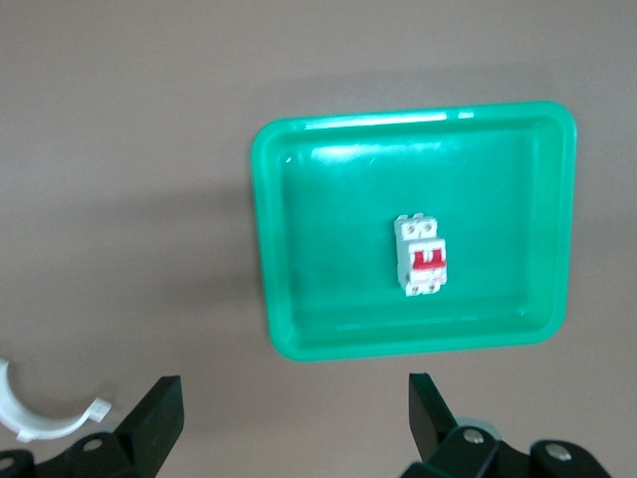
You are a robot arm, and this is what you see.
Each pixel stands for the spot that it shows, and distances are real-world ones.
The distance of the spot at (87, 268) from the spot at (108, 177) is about 10.8 cm.
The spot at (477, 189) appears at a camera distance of 42.4 cm.
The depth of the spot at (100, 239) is 42.9 cm.
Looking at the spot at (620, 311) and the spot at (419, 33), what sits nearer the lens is the spot at (419, 33).
